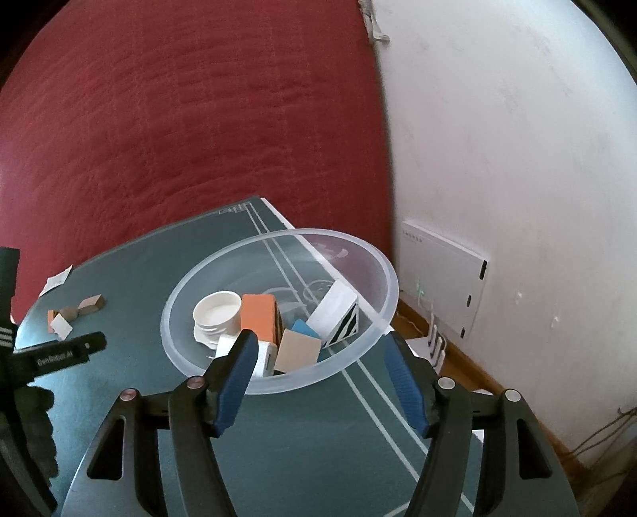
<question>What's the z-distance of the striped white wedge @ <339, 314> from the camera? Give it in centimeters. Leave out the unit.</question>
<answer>18.3</answer>
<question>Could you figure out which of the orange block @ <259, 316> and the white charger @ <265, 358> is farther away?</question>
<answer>orange block</answer>
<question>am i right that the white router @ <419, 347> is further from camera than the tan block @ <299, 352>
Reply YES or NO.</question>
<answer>YES</answer>
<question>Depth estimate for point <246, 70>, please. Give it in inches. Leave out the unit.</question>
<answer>19.8</answer>
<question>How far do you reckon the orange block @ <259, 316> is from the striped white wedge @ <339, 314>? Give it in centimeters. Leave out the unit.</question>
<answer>6.1</answer>
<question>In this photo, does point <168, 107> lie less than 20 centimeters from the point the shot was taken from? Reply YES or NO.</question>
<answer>NO</answer>
